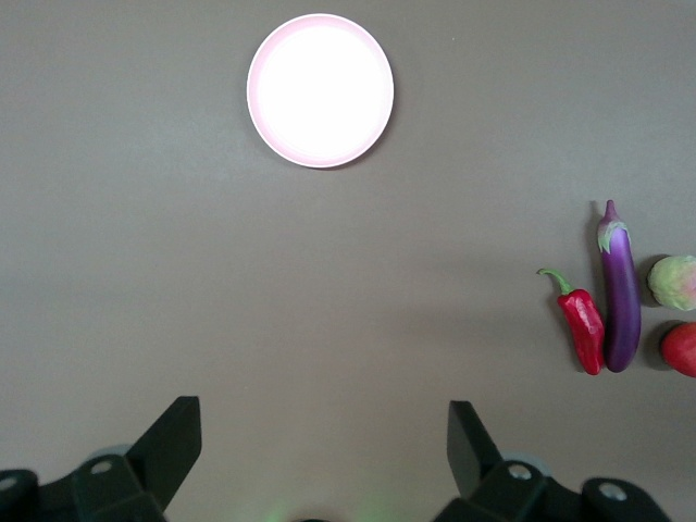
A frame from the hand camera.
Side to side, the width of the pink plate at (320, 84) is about 197mm.
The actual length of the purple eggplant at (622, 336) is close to 231mm.
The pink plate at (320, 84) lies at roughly 580mm from the camera.
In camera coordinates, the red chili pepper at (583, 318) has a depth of 592mm.
